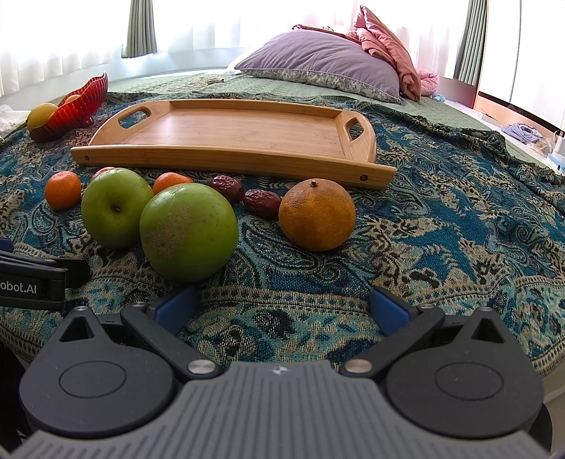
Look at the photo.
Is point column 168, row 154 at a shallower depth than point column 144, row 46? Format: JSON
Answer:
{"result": true}
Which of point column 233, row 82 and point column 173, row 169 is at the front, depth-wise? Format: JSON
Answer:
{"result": "point column 173, row 169"}
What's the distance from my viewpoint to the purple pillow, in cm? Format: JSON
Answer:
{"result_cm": 84.6}
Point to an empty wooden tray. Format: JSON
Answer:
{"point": [227, 157]}
